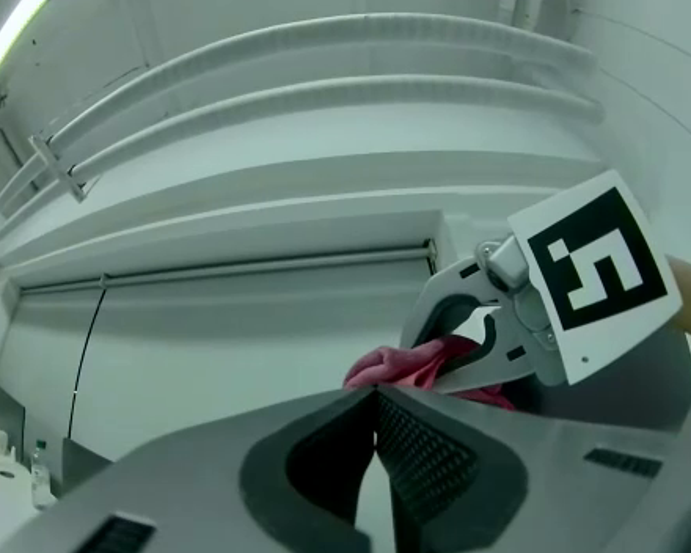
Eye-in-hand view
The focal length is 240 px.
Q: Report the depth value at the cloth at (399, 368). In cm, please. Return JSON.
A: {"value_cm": 16.1}
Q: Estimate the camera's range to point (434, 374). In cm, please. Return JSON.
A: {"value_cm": 16.4}
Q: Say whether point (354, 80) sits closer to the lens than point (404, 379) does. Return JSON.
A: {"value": false}
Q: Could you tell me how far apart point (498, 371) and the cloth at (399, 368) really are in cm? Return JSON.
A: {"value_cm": 6.9}
